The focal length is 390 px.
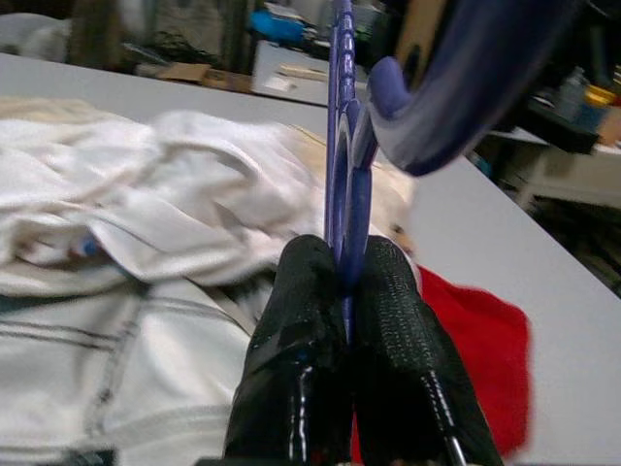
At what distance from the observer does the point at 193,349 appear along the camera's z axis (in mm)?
183

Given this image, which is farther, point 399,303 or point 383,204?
point 383,204

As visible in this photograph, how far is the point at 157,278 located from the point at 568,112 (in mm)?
1103

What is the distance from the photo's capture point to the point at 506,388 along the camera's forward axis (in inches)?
9.61

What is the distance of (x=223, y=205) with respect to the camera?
0.777 feet

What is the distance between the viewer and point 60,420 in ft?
0.577

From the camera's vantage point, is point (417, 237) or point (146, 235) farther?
point (417, 237)

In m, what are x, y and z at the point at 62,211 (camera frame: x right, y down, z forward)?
(-0.150, -0.011, 0.237)

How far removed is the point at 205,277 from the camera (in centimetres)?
21.2

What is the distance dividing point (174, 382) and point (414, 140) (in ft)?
0.527

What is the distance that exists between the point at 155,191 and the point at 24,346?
0.100 m

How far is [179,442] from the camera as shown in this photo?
15.6cm

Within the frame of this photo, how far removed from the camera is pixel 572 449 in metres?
0.241

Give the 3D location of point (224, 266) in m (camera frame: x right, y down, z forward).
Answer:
(-0.046, 0.020, 0.214)

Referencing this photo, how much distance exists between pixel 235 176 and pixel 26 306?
0.429 ft

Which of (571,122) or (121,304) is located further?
(571,122)

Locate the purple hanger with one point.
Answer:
[344, 185]

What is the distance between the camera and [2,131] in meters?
0.304
